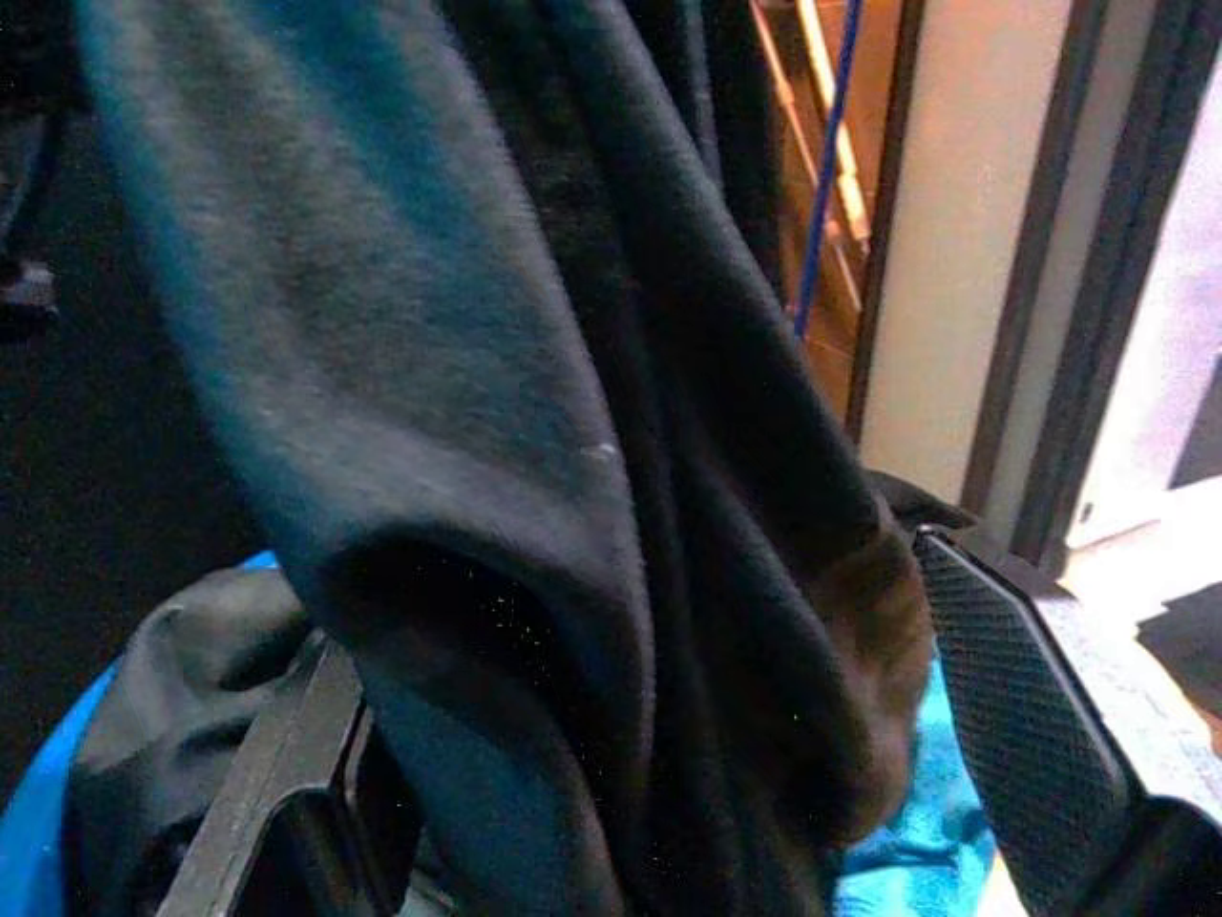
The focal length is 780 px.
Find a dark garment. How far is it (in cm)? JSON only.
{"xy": [478, 419], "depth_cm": 6.1}
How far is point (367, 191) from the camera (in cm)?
6.3
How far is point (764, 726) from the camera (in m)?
0.082
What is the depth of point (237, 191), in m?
0.063
